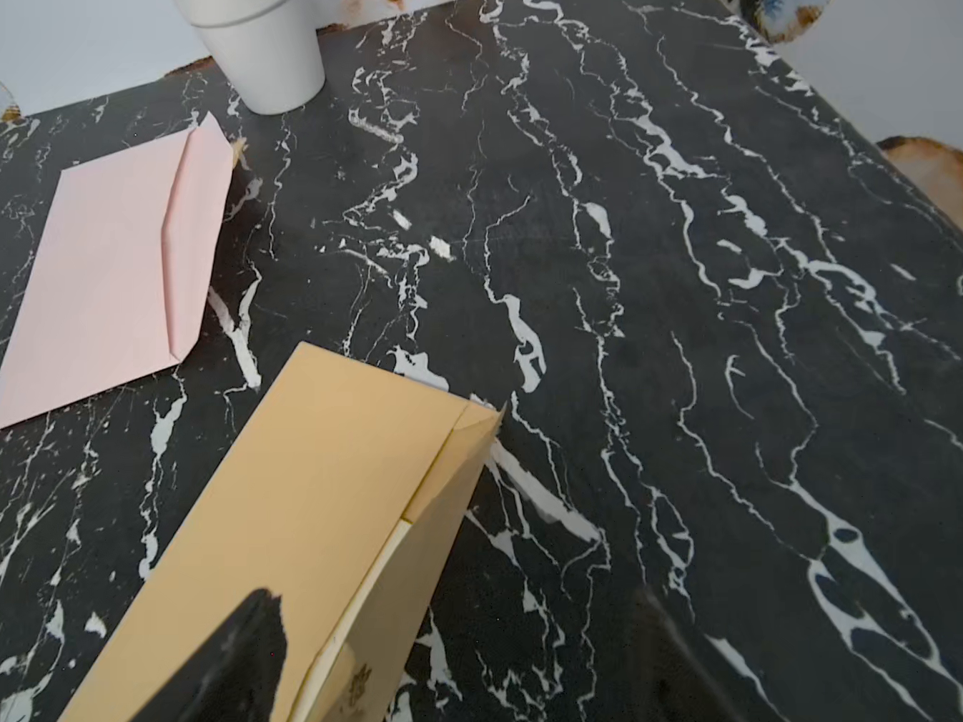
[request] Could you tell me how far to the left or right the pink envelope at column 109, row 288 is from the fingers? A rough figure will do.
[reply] Left: 0.21 metres
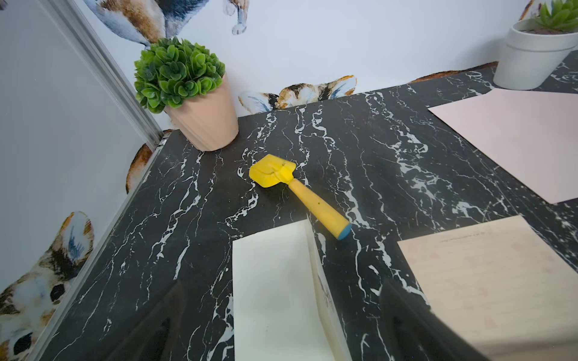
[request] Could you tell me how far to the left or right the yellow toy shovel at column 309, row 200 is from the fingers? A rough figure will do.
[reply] Right: 0.04 metres
